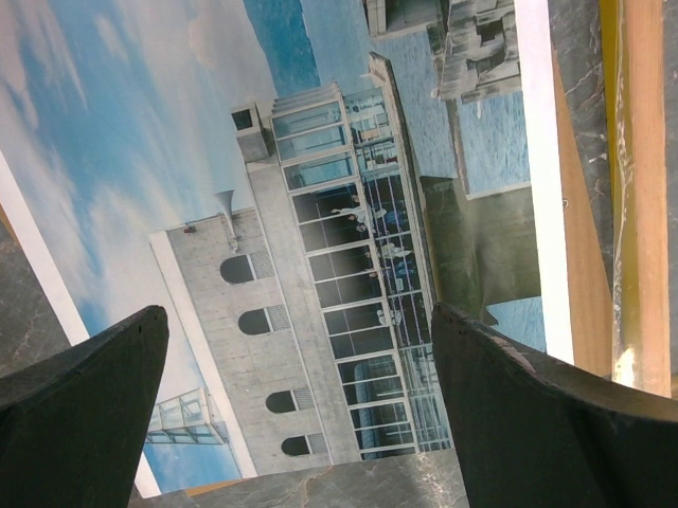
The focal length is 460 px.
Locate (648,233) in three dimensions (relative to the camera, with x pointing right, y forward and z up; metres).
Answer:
(0.154, 0.241, 0.010)

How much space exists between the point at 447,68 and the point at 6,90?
8.80 inches

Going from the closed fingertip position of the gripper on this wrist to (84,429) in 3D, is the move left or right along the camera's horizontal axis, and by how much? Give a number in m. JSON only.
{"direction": "left", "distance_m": 0.037}

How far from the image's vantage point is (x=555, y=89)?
0.755 feet

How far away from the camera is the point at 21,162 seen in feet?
0.772

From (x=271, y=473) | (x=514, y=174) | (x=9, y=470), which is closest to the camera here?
(x=9, y=470)

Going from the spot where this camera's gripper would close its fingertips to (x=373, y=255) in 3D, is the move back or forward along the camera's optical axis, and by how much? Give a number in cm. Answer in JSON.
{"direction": "forward", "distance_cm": 11.0}

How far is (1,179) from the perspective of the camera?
23.8 cm

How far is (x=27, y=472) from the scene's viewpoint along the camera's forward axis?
68mm

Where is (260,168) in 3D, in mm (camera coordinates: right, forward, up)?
(-42, 240, 45)

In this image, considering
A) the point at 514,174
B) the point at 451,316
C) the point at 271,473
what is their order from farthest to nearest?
the point at 271,473, the point at 514,174, the point at 451,316

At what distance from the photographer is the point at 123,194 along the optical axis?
0.244 m

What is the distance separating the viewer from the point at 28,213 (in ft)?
0.806

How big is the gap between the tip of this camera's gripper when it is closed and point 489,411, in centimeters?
6.7

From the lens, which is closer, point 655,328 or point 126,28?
point 126,28

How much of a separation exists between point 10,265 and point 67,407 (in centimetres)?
23.2

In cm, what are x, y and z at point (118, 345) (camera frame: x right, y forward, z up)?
(-5.2, 10.4, -2.2)

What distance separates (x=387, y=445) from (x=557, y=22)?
0.848ft

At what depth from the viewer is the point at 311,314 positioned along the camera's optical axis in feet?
0.890

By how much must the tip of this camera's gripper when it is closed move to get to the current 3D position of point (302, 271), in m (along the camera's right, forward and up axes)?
(-0.007, 0.113, 0.009)

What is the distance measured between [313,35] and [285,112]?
0.125ft

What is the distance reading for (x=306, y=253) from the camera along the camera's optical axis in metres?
0.257

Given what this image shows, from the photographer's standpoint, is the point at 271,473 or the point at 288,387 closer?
the point at 288,387

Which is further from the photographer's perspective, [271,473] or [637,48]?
[271,473]

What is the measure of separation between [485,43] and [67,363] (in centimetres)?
21.9

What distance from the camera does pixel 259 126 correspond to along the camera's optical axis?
0.233 m
